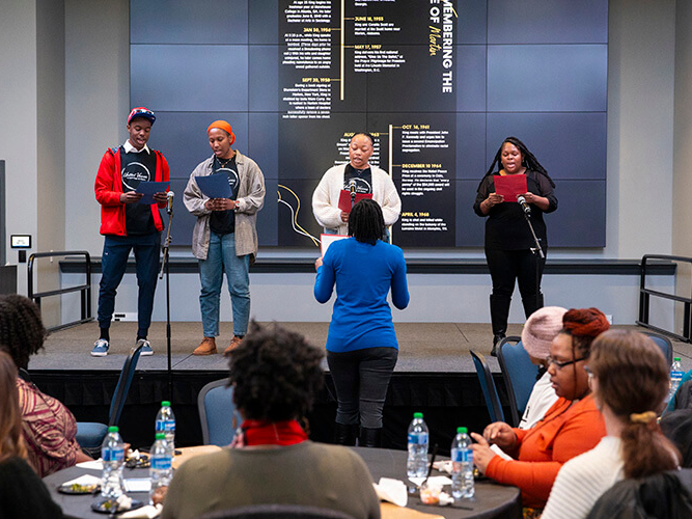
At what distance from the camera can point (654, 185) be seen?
26.5 feet

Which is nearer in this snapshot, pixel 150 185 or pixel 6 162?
pixel 150 185

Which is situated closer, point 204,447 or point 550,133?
point 204,447

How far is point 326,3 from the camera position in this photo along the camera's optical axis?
777 centimetres

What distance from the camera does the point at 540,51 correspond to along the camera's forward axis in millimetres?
7891

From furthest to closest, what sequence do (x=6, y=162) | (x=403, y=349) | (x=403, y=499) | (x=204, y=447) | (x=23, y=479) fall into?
(x=6, y=162) → (x=403, y=349) → (x=204, y=447) → (x=403, y=499) → (x=23, y=479)

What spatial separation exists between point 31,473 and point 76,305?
21.1ft

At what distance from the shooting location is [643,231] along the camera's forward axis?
8.10 meters

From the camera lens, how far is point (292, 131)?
7892mm

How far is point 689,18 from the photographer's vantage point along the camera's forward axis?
766 centimetres

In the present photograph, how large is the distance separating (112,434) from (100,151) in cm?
624

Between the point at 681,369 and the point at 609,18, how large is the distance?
4085 millimetres

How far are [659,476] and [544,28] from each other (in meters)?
6.86

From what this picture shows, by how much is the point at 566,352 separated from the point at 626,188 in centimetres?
605

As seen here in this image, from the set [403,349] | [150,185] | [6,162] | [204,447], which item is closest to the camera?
[204,447]

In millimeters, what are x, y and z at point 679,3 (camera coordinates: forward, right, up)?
(7917, 3306, 2539)

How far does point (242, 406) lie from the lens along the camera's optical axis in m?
1.69

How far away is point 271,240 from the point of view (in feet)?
26.0

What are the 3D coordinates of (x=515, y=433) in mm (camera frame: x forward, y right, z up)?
(2739, 582, -599)

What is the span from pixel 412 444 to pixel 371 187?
10.5ft

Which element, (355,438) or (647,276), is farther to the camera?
(647,276)

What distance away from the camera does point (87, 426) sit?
4017mm

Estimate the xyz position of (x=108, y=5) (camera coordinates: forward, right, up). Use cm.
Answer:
(808, -243, 260)
